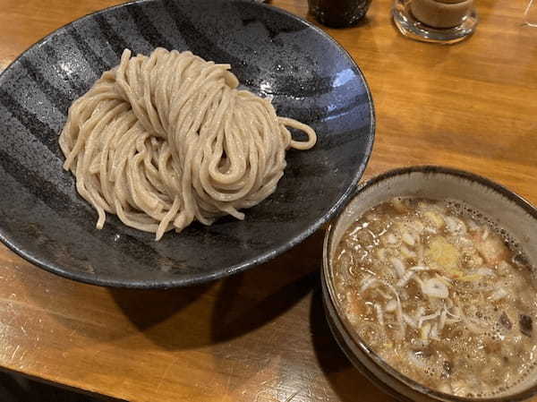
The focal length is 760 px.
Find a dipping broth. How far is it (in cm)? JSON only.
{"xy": [439, 296], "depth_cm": 40.1}
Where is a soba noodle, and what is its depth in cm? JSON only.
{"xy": [174, 143], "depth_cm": 47.7}
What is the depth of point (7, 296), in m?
0.455
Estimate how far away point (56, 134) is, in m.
0.499
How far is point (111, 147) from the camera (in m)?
0.491
